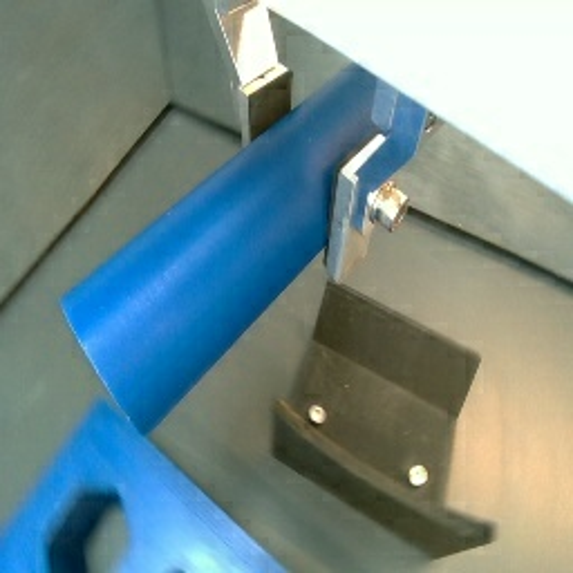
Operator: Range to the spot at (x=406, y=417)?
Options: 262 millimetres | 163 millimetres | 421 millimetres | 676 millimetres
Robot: 262 millimetres
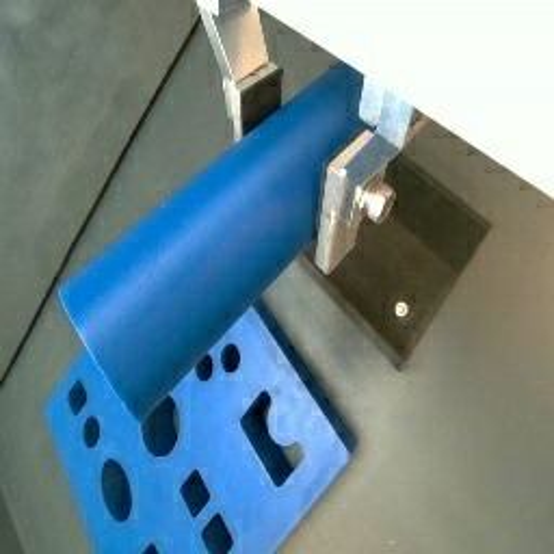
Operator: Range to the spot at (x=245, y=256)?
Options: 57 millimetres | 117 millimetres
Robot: 117 millimetres
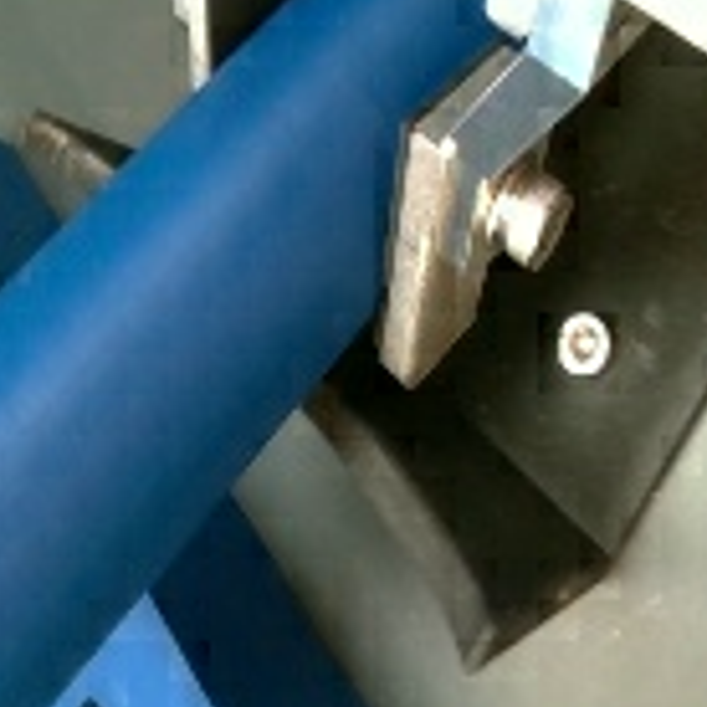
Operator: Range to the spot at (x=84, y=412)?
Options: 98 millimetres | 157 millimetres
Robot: 98 millimetres
